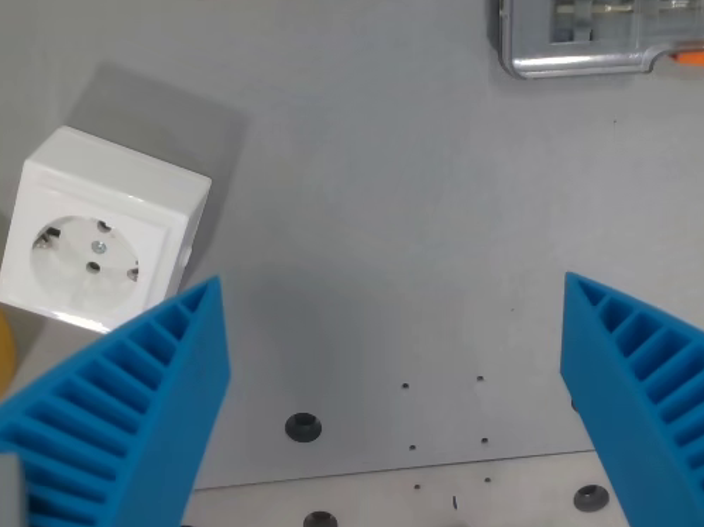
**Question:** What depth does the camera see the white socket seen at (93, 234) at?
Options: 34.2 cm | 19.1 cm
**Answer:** 34.2 cm

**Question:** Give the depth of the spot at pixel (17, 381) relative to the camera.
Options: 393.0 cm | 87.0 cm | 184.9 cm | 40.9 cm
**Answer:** 40.9 cm

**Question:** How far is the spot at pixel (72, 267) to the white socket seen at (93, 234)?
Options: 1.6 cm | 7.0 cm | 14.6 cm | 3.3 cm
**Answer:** 1.6 cm

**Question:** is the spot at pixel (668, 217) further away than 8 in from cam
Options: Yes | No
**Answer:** Yes

